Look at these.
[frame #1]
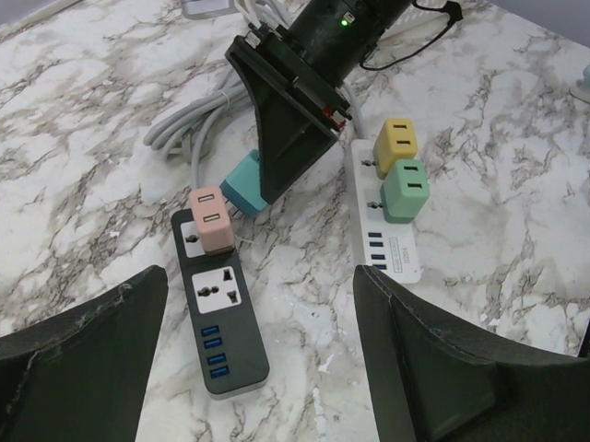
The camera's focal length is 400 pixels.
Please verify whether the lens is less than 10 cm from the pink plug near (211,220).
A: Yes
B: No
B
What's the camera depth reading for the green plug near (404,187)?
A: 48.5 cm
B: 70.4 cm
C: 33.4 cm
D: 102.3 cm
C
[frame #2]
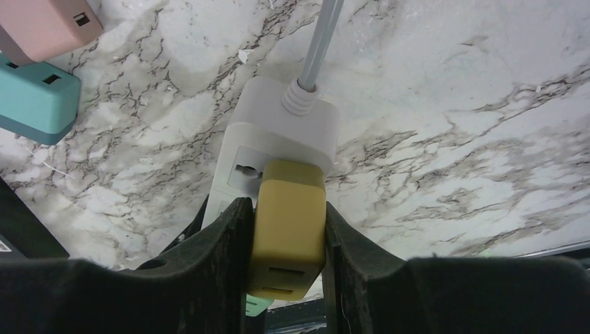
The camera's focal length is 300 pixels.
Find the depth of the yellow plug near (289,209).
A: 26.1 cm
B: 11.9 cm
B
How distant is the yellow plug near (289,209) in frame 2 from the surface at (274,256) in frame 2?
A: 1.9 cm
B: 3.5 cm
A
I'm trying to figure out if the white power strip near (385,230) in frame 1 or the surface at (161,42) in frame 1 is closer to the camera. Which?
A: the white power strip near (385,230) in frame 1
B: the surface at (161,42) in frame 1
A
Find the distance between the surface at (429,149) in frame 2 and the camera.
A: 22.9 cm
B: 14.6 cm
A
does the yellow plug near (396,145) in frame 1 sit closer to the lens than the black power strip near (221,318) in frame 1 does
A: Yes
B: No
B
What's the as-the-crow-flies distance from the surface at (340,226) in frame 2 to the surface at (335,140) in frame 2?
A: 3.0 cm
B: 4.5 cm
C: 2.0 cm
B
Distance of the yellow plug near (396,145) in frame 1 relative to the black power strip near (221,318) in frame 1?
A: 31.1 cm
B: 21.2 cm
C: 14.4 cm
B
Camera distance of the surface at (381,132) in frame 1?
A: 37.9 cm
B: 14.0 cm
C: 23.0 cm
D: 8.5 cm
A
